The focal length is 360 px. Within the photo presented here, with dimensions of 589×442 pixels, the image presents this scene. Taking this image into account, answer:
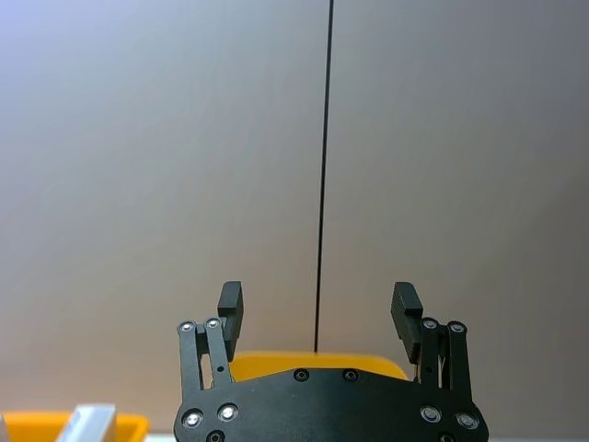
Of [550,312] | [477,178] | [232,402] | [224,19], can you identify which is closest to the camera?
[232,402]

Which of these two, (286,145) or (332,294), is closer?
(286,145)

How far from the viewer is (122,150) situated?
39.5cm

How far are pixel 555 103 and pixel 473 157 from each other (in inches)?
4.12

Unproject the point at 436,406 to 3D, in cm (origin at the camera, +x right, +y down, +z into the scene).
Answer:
(4.3, 5.6, 10.9)

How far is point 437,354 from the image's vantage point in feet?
0.45

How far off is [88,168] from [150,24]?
168 mm

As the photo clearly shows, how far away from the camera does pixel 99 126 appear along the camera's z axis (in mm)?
390

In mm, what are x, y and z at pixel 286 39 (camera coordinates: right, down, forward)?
(-10, -193, 381)

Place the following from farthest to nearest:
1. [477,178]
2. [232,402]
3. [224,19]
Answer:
1. [477,178]
2. [224,19]
3. [232,402]

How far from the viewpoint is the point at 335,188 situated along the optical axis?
40.7 centimetres

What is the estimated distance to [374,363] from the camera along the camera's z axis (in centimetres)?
42.1

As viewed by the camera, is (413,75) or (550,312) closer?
(413,75)

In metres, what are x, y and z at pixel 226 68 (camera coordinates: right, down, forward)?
(-0.074, -0.163, 0.384)

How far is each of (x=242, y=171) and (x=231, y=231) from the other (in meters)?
0.07

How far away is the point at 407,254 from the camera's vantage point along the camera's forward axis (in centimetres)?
42.0

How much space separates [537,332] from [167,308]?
0.45 metres

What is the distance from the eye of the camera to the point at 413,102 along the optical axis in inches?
15.48

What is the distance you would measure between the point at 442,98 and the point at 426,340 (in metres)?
0.33

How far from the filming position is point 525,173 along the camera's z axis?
0.41 metres

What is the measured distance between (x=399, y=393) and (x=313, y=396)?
0.089ft

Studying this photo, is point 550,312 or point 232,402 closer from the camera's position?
point 232,402

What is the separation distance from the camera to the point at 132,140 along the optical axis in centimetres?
39.3
